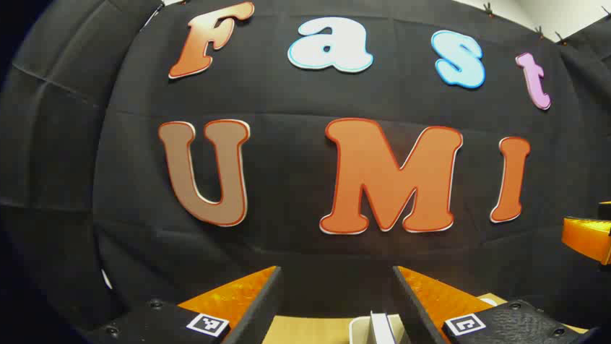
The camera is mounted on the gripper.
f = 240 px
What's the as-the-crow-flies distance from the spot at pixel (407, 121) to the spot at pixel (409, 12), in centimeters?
about 44.9 cm
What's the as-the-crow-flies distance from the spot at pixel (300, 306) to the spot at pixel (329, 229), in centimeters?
about 35.0 cm
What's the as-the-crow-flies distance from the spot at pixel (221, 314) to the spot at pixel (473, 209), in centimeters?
about 69.3 cm
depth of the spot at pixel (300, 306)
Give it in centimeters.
about 63.9 cm
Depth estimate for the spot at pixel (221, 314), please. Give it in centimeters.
about 7.6 cm
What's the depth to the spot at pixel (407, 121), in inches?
about 20.8 in
